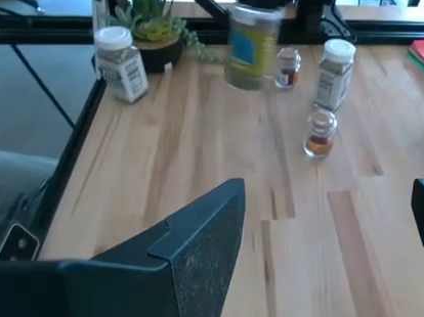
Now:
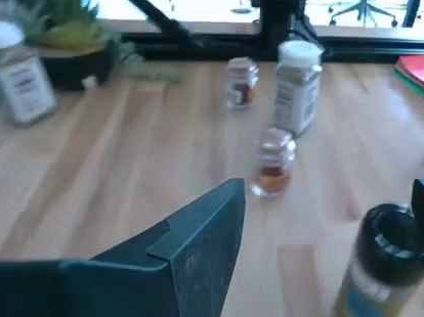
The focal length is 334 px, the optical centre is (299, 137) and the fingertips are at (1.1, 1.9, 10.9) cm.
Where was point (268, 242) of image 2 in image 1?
[320, 190]
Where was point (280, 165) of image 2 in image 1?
[326, 136]
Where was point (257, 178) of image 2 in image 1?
[309, 145]
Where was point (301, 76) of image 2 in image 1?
[340, 68]
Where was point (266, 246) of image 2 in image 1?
[319, 192]
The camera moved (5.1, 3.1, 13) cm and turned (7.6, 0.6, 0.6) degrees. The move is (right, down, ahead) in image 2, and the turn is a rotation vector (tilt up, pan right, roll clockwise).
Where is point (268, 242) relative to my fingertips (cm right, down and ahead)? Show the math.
Match in image 1: (320, 190)
Lens distortion: small
Without the rotation = (320, 190) rotated by (-7.6, -0.6, -0.6) degrees = (318, 236)
Disparity in x = 318 − 268 = 50 px
Pixels from centre = 318 − 299 = 19 px
Depth = (focal length × move right − pixels from centre × move ahead) / disparity = (334 × 5.1 − 19 × 13) / 50 = (1703.4 − 247) / 50 = 1456.4 / 50 = 29.1 cm
Right of the camera = (x − centre x) × depth / focal length = (268 − 299) × 29.1 / 334 = -2.7 cm
Down from the camera = (y − centre y) × depth / focal length = (242 − 137) × 29.1 / 334 = 9.1 cm
Offset = (right, down, depth) − fingertips = (-2.7, 9.1, 29.1) − (1.1, 1.9, 10.9) = (-3.8, 7.2, 18.2) cm
Would the fingertips close on that exact spot? no
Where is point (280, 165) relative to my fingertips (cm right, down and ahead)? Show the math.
Match in image 1: (326, 136)
Lens distortion: small
Without the rotation = (326, 136) rotated by (-7.6, -0.6, -0.6) degrees = (323, 180)
Disparity in x = 323 − 280 = 43 px
Pixels from centre = 323 − 299 = 24 px
Depth = (focal length × move right − pixels from centre × move ahead) / disparity = (334 × 5.1 − 24 × 13) / 43 = (1703.4 − 312) / 43 = 1391.4 / 43 = 32.4 cm
Right of the camera = (x − centre x) × depth / focal length = (280 − 299) × 32.4 / 334 = -1.8 cm
Down from the camera = (y − centre y) × depth / focal length = (165 − 137) × 32.4 / 334 = 2.7 cm
Offset = (right, down, depth) − fingertips = (-1.8, 2.7, 32.4) − (1.1, 1.9, 10.9) = (-2.9, 0.8, 21.5) cm
Would the fingertips close on that exact spot? no
